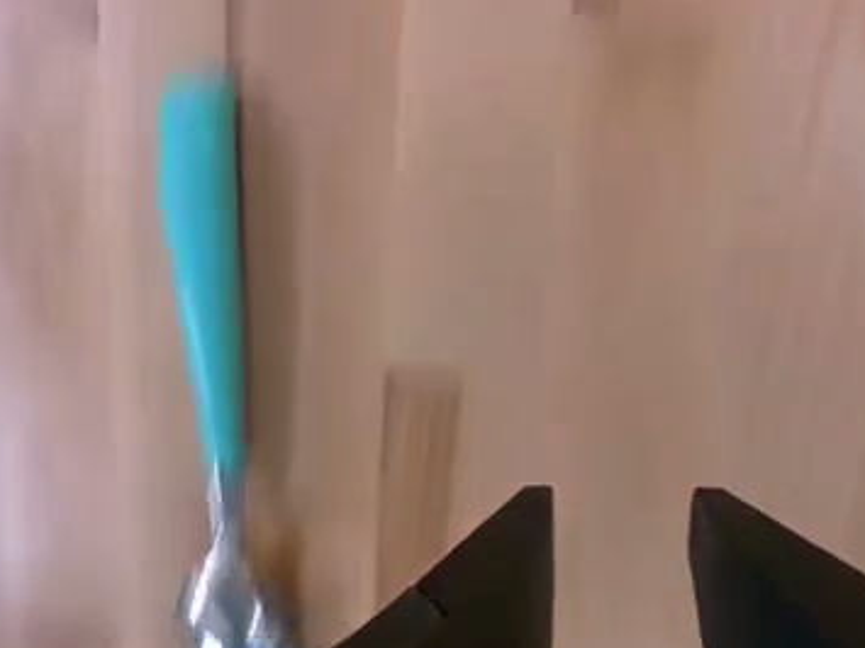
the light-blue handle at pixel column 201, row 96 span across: 2cm
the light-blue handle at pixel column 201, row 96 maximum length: 11cm
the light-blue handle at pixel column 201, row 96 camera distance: 22cm
